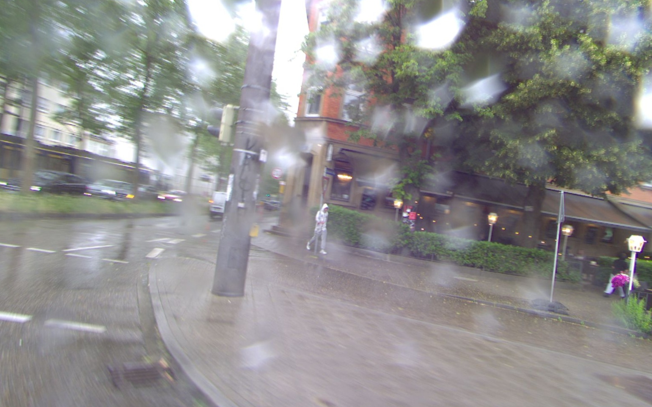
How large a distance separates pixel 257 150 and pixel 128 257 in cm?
430

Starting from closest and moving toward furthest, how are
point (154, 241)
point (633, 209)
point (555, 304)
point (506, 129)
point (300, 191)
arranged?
point (555, 304), point (154, 241), point (506, 129), point (300, 191), point (633, 209)

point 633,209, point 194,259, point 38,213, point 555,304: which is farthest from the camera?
point 633,209

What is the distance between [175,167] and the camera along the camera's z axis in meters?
77.1

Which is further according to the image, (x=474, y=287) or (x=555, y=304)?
(x=474, y=287)

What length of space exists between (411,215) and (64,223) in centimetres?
1260

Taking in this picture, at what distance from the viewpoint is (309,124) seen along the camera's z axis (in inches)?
801

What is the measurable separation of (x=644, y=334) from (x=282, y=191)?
15842 millimetres

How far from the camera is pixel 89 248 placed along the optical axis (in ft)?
30.7

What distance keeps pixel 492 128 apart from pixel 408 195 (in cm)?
365

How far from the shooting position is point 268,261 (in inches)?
469

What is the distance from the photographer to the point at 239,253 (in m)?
6.44

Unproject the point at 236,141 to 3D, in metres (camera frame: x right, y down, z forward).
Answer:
(-1.39, -0.92, 6.58)

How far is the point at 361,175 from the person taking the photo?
56.8ft

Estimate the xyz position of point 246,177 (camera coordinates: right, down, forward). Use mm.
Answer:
(-1232, -382, 6516)

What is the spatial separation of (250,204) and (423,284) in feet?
23.8

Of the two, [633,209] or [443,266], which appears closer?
[443,266]

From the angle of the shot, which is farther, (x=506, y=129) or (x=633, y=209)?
(x=633, y=209)

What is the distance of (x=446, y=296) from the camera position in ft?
36.4

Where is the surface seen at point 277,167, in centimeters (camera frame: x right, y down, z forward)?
(-249, -178, 2165)

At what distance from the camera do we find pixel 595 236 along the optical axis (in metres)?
23.6

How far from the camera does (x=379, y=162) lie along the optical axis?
19633 millimetres

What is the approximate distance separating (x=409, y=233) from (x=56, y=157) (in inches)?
1190
